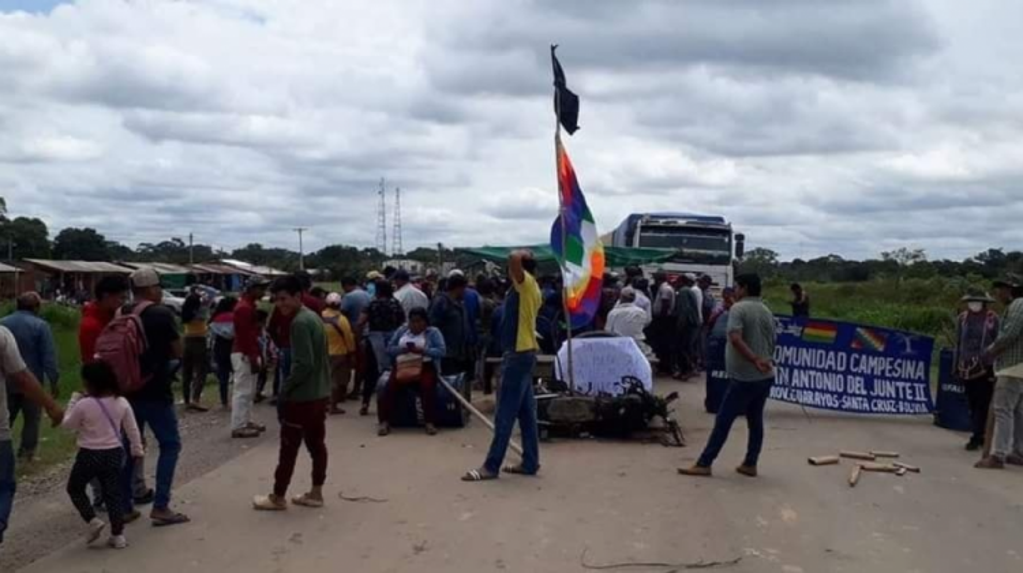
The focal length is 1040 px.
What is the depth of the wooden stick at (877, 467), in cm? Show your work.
Edge pixels: (860, 465), (899, 468)
Actual span ≈ 36.1 cm
Apparent span = √((899 - 860)² + (468 - 465)²) = 39 px
Distance from the camera = focal length · actual span / apparent span = 1040 · 36.1 / 39 = 962.7 cm
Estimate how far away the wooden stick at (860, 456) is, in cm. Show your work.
Edge pixels: (838, 454), (876, 457)
Actual span ≈ 36.6 cm
Apparent span = √((876 - 838)² + (457 - 454)²) = 38 px
Distance from the camera = focal length · actual span / apparent span = 1040 · 36.6 / 38 = 1001.7 cm
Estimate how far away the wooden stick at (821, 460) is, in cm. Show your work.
Edge pixels: (807, 462), (840, 458)
Actual span ≈ 31.4 cm
Apparent span = √((840 - 807)² + (462 - 458)²) = 33 px
Distance from the camera = focal length · actual span / apparent span = 1040 · 31.4 / 33 = 989.6 cm
